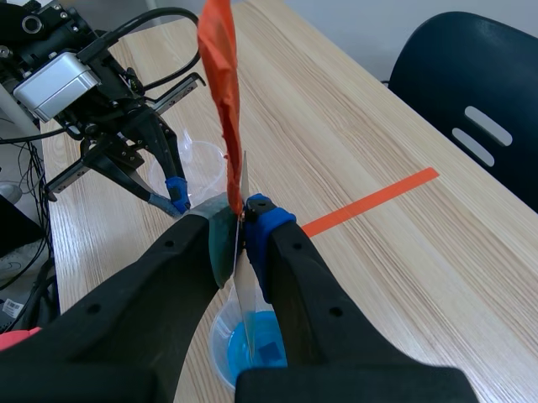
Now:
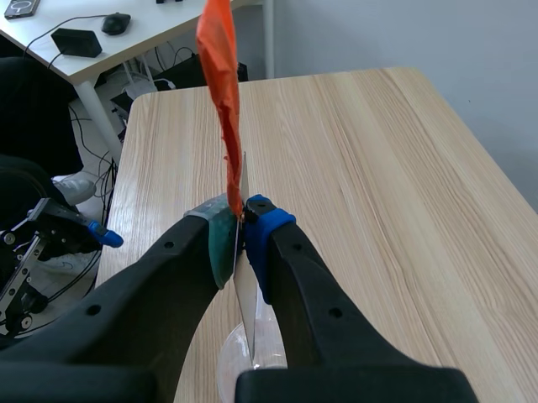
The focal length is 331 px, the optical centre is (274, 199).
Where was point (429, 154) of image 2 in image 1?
[290, 51]
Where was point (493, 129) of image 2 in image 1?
[354, 41]
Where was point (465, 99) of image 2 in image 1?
[327, 21]
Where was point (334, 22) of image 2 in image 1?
out of view
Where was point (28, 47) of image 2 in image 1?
out of view
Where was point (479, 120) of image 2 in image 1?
[342, 36]
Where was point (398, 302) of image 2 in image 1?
[280, 142]
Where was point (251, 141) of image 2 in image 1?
[151, 74]
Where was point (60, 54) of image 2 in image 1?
out of view
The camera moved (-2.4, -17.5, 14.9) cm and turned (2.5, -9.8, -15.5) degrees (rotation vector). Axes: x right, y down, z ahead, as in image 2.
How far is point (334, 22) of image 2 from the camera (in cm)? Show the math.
In image 1: out of view, so can't triangulate
Depth ~ 109.2 cm
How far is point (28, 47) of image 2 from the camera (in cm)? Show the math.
In image 1: out of view, so can't triangulate
Depth ~ 83.0 cm
